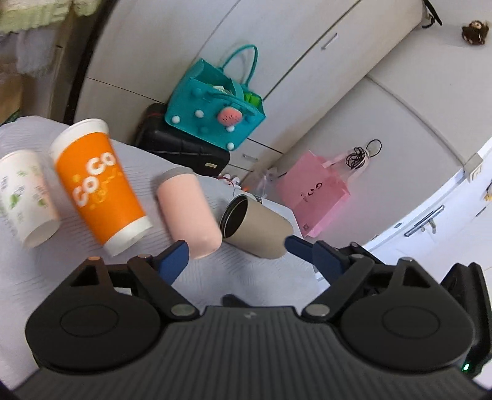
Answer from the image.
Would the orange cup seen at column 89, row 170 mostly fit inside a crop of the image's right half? no
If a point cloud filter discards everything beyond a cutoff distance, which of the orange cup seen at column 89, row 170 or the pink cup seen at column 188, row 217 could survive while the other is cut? the orange cup
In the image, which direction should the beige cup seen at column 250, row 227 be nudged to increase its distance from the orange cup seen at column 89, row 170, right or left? right
